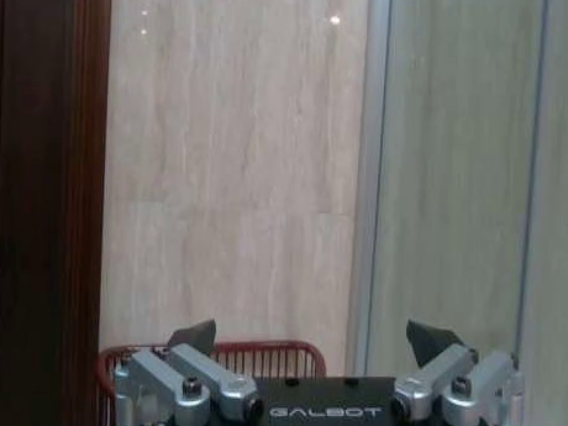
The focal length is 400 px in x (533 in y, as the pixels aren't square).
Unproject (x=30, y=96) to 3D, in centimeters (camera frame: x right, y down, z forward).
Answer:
(-47.9, -16.5, 75.8)

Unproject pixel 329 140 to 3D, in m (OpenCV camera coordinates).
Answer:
(0.095, -0.116, 0.847)

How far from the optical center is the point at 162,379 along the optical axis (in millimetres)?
150

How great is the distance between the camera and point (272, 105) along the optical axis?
0.802 metres

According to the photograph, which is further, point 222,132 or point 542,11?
point 222,132

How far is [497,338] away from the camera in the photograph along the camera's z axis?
558mm

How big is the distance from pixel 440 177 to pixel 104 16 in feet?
1.995

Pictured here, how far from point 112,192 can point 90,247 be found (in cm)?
8.2

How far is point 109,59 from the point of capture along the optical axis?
0.700 meters

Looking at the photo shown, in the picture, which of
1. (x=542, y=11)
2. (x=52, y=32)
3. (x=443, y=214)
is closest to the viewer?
(x=542, y=11)

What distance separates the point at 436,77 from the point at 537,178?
25.6 centimetres

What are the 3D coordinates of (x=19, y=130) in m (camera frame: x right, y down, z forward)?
(-0.498, -0.117, 0.757)

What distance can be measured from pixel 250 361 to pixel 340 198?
0.315 metres

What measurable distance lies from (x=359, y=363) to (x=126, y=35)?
66.4 centimetres

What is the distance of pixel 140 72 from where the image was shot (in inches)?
28.38

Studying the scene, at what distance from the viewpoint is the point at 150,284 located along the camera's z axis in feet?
2.460

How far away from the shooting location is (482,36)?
615mm

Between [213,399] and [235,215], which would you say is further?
[235,215]

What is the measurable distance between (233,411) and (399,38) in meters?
0.789

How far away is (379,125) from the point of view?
839 millimetres

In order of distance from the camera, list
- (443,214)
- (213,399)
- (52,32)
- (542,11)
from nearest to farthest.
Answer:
(213,399) → (542,11) → (443,214) → (52,32)

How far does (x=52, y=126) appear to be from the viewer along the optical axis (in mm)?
771

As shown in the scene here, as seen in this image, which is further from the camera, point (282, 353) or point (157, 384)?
point (282, 353)
